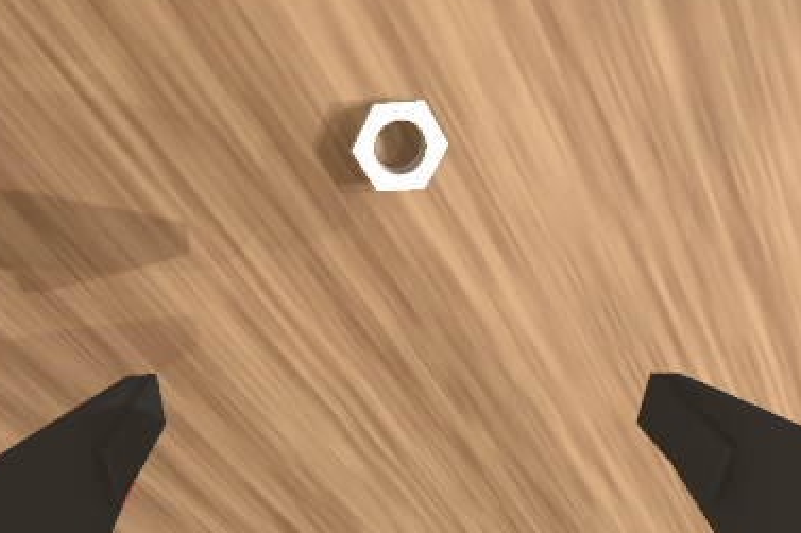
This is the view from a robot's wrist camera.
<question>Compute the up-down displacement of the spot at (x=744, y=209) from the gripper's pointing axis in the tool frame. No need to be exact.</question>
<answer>1 cm up</answer>
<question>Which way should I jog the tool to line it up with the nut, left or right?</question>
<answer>right</answer>
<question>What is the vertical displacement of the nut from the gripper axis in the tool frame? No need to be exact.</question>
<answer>4 cm up</answer>
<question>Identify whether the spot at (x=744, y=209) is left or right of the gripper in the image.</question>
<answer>right</answer>
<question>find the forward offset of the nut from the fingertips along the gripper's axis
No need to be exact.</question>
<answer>approximately 11 cm</answer>
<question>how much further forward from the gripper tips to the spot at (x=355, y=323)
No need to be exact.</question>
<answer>approximately 13 cm</answer>
